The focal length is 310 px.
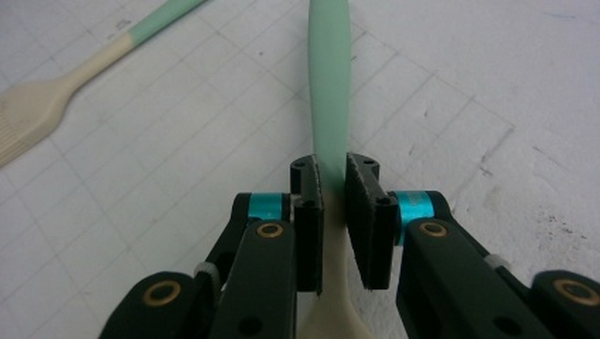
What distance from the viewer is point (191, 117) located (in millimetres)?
141

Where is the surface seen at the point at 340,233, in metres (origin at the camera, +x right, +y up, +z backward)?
(0.012, -0.020, -0.093)

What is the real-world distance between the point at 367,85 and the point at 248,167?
0.210 ft

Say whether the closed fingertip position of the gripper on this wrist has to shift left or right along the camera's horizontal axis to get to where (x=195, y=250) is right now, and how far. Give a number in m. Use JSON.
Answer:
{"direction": "left", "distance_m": 0.049}

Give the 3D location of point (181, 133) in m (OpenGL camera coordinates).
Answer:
(-0.053, 0.016, -0.138)

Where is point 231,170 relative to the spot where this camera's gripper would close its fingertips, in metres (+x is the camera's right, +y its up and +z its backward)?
(-0.038, 0.006, -0.017)

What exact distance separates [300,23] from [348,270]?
12.2cm

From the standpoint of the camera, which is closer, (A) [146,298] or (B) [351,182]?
(A) [146,298]

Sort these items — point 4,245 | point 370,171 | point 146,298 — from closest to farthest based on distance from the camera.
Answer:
point 146,298 < point 370,171 < point 4,245

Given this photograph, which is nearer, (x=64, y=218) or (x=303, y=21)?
(x=64, y=218)

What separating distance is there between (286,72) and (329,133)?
0.057m

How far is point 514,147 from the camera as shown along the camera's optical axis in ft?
0.396

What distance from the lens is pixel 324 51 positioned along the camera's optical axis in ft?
0.376

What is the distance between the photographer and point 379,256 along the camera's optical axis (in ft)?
0.242

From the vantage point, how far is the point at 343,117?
0.105m

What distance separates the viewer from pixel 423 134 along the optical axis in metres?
0.126

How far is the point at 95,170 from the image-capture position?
136mm

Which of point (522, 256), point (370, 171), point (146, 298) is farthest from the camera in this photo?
point (522, 256)

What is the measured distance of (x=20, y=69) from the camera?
0.163 m

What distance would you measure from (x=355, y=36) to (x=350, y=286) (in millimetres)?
114

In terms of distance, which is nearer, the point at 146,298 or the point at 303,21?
the point at 146,298

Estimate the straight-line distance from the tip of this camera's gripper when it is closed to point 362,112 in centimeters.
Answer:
4.1

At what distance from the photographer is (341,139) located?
0.330 feet

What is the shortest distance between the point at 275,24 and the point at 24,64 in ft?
0.449

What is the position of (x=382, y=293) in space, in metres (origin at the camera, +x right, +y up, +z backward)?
(0.027, -0.041, -0.100)

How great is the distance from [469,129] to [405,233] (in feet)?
0.257

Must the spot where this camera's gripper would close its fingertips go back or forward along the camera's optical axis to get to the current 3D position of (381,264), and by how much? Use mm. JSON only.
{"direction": "back", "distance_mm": 38}
